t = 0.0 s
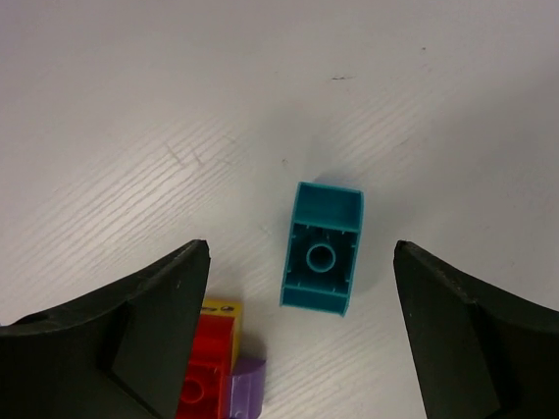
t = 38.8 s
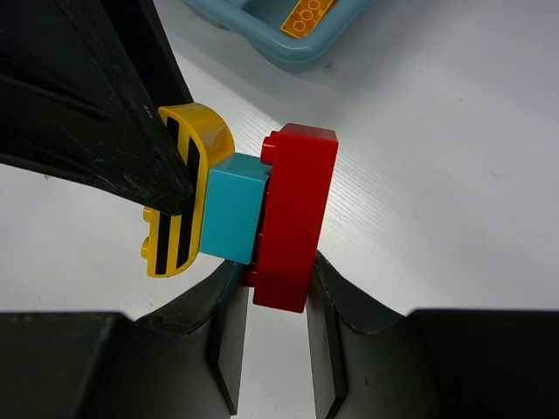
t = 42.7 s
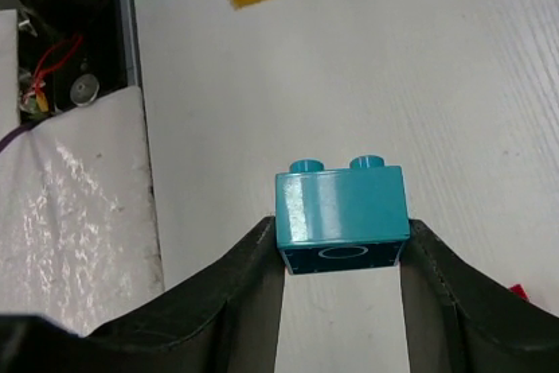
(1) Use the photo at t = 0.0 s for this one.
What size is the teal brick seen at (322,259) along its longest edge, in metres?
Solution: Probably 0.058 m.
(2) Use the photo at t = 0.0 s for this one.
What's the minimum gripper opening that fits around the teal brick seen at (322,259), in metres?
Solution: Around 0.031 m across.
